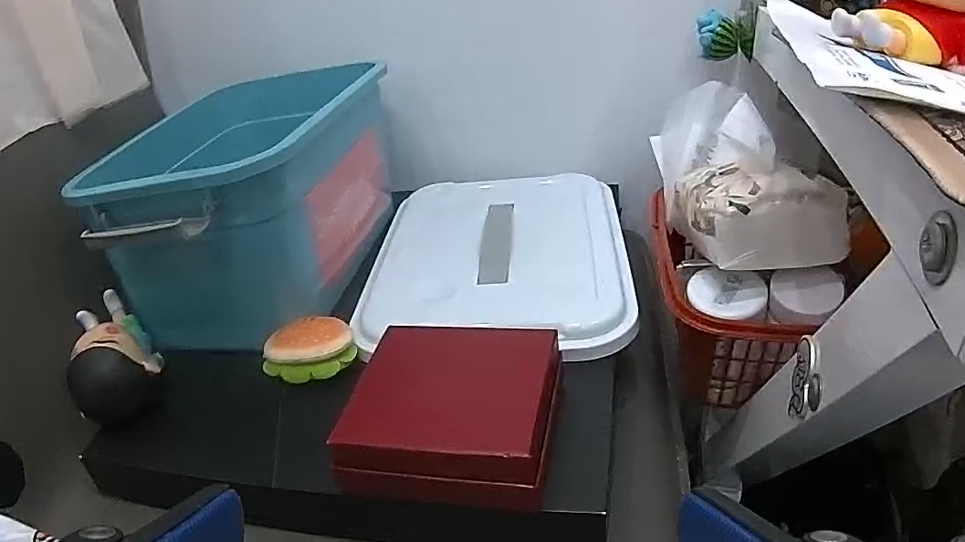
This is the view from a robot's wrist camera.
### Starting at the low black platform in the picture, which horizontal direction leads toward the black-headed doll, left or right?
Left.

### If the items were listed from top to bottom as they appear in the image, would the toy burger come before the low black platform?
Yes.

